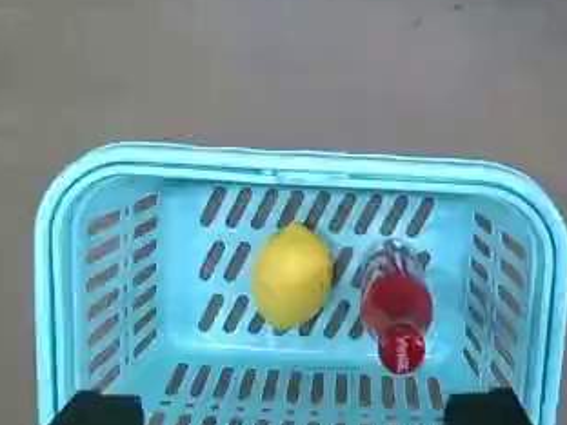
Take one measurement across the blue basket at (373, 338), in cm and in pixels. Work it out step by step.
Actual size ~ 32.0 cm
Edge pixels: (37, 321), (562, 349)
Size in the image = sqrt((562 - 37)**2 + (349 - 321)**2) = 526 px
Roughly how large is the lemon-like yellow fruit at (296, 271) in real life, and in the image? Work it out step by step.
Actual size ~ 7.2 cm
Edge pixels: (259, 309), (324, 245)
Size in the image = sqrt((324 - 259)**2 + (309 - 245)**2) = 91 px
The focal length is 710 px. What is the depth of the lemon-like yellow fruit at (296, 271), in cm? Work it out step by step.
Depth = focal length * actual size / size in the image = 710 * 7.2 / 91 = 56.2 cm
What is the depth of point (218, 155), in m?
0.412
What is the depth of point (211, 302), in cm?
61.0
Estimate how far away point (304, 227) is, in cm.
56.6
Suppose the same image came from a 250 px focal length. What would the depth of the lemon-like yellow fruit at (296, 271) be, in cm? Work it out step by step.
Depth = focal length * actual size / size in the image = 250 * 7.2 / 91 = 19.8 cm
